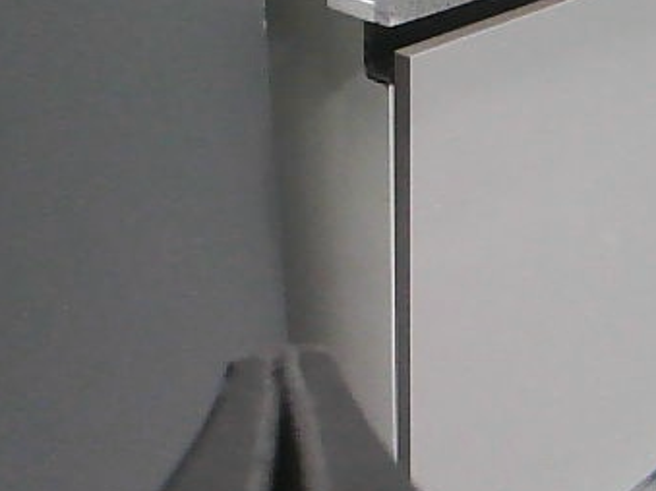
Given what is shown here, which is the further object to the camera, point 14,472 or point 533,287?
point 533,287

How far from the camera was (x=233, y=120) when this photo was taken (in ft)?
1.93

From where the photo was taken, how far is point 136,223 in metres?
0.57

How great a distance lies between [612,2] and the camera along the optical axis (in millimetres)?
821

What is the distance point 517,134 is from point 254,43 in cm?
31.4

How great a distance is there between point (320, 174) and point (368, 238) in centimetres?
7.1

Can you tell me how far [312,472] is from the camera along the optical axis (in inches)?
3.46

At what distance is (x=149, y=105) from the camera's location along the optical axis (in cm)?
54.9

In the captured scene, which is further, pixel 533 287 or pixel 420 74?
pixel 533 287

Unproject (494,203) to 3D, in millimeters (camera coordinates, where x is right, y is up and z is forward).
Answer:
(143, 36, 826)

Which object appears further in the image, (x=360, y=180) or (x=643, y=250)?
(x=643, y=250)

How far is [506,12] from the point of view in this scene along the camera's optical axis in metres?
0.74

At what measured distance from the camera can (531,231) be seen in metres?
0.88

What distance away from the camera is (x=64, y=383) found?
576mm

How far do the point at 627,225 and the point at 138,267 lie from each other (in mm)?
583

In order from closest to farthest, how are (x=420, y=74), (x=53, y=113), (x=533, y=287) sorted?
1. (x=53, y=113)
2. (x=420, y=74)
3. (x=533, y=287)

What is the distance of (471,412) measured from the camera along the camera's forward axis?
0.93 m

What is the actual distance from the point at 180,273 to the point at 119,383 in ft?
0.26

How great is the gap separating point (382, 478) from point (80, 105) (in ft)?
1.52

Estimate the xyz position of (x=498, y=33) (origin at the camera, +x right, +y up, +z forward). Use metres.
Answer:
(0.132, 0.165, 0.732)

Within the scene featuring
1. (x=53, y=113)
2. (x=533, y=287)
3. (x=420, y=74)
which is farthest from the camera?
(x=533, y=287)

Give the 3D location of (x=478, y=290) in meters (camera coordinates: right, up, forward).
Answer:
(0.134, -0.040, 0.861)

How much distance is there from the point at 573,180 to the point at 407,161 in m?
0.23
